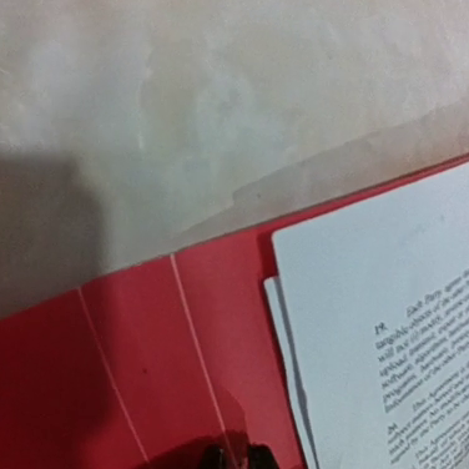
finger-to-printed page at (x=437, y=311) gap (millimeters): 81
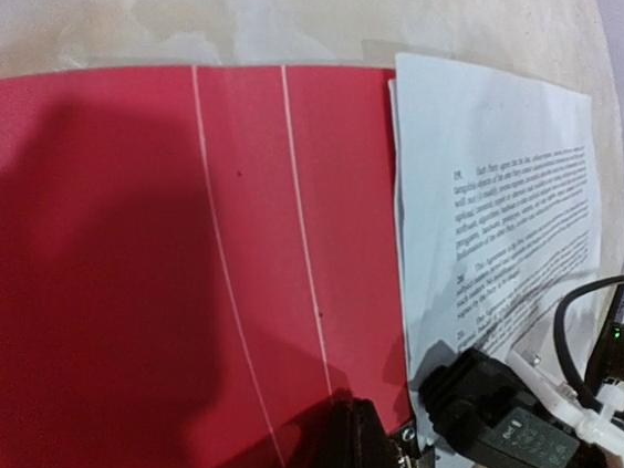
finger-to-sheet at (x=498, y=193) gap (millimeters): 95
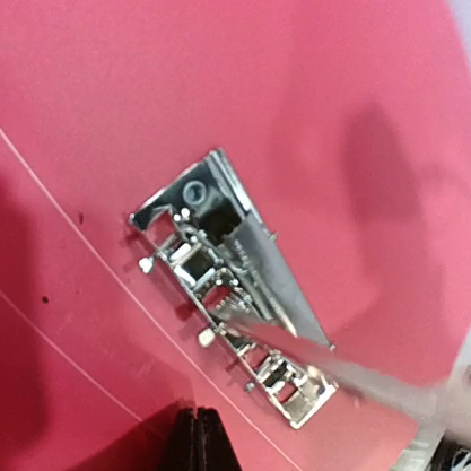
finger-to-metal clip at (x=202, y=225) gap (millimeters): 53
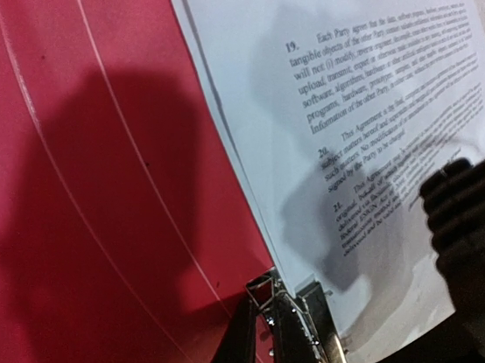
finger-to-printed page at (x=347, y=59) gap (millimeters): 94
